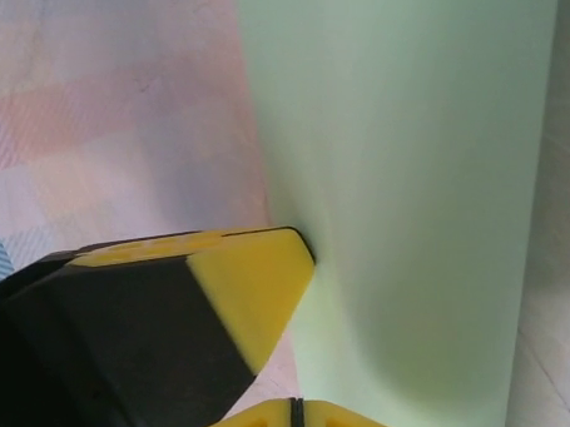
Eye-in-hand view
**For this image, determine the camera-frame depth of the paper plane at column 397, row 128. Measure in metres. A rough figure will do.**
0.11

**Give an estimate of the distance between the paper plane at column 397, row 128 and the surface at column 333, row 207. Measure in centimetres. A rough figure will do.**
3

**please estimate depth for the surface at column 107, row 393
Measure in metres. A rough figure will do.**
0.12

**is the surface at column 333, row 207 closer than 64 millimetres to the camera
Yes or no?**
No

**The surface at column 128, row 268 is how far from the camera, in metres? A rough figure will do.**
0.12

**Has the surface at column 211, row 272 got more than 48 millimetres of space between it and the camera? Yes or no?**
Yes

